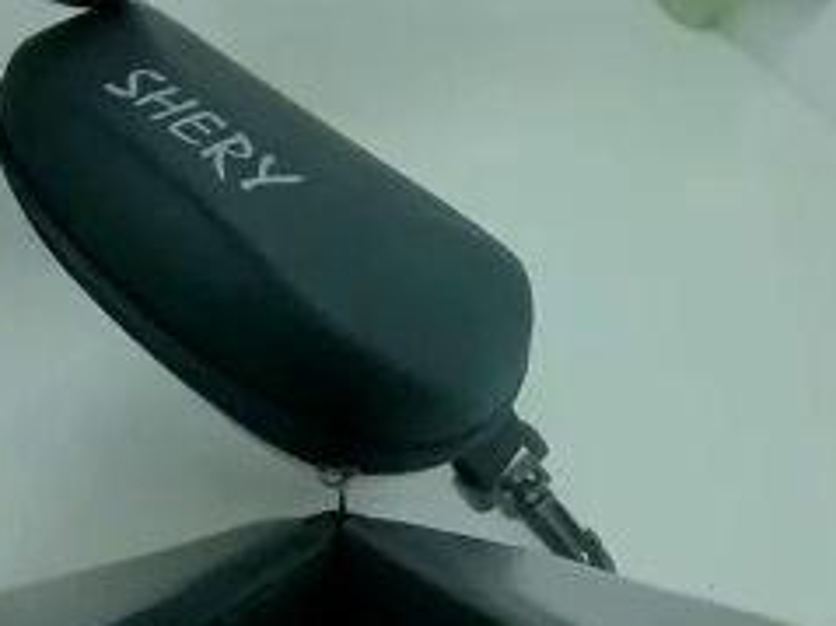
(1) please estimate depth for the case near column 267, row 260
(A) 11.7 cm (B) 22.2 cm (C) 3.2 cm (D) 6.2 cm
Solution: A
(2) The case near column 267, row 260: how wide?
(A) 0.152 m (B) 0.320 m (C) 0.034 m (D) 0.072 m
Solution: D
